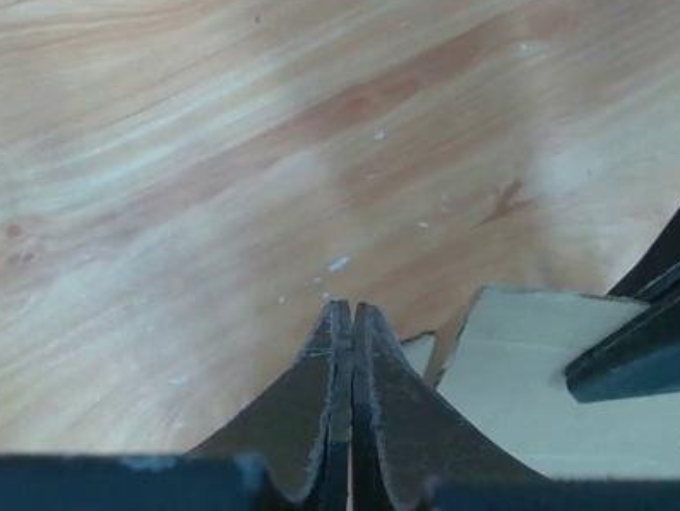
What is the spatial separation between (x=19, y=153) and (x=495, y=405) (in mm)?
200

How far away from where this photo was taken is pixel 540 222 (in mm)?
307

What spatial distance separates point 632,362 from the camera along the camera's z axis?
0.161 meters

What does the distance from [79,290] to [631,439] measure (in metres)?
0.204

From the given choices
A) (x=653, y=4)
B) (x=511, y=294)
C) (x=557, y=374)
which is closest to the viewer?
(x=511, y=294)

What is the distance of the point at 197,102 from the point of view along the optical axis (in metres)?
0.284

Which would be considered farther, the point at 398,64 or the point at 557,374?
the point at 398,64

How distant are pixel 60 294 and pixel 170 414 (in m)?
0.064

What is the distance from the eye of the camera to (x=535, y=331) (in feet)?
0.529

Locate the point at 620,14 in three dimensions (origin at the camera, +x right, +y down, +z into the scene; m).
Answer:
(0.116, -0.099, 0.297)

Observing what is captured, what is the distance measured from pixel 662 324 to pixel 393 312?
0.160 meters

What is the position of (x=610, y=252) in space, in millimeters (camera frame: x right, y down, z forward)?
(116, -1, 313)

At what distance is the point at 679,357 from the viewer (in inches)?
6.11

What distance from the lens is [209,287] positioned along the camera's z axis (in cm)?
29.6

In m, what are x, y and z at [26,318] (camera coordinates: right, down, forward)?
(-0.121, 0.024, 0.289)

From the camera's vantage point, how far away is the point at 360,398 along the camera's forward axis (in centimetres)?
9.6

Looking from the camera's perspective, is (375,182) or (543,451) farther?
(375,182)

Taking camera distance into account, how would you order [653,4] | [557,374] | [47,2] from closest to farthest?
[557,374], [47,2], [653,4]

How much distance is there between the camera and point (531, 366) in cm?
17.3

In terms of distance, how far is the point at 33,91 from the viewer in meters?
0.277

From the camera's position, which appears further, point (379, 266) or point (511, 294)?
point (379, 266)

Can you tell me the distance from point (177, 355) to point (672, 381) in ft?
0.632

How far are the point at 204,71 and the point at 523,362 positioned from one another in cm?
17.4
